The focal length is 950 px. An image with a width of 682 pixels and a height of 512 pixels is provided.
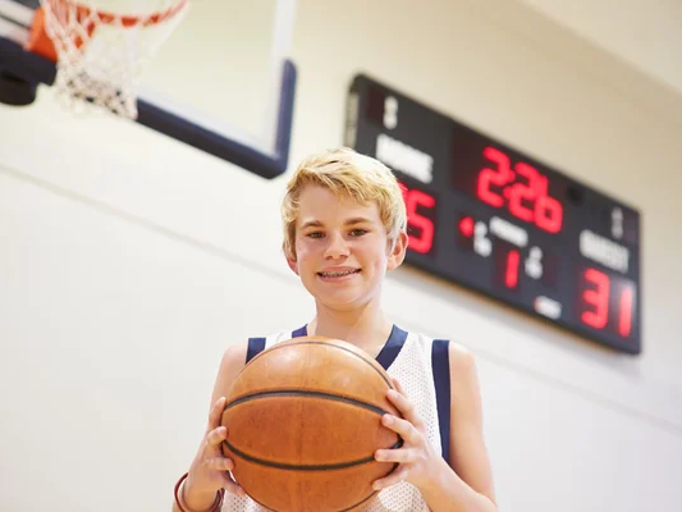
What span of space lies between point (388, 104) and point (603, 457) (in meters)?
1.87

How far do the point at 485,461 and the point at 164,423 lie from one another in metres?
1.66

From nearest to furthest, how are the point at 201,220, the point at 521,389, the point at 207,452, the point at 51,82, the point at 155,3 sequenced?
the point at 207,452
the point at 51,82
the point at 155,3
the point at 201,220
the point at 521,389

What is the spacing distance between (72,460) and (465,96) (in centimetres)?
255

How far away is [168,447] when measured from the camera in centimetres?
311

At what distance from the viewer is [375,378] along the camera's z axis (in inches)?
59.7

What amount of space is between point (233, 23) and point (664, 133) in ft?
9.39

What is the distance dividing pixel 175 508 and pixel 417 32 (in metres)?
3.22

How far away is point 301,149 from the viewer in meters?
3.82

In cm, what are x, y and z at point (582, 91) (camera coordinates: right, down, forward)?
(130, -89, 512)

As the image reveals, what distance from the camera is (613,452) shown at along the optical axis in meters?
4.36

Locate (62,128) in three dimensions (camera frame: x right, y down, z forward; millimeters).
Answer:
(-946, -432, 3223)

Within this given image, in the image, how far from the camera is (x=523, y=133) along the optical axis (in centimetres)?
469

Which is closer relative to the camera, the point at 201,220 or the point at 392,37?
the point at 201,220

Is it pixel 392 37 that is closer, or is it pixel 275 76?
pixel 275 76

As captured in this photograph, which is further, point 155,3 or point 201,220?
point 201,220

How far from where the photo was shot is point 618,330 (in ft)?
14.7

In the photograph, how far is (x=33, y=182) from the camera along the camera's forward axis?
10.2 ft

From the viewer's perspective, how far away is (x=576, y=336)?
14.5 feet

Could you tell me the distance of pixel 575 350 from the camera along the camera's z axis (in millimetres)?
4417

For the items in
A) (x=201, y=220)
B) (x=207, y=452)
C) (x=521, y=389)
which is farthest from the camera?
(x=521, y=389)

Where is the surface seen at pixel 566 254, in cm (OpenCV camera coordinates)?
(104, -1, 439)

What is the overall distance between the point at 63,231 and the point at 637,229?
2966 mm
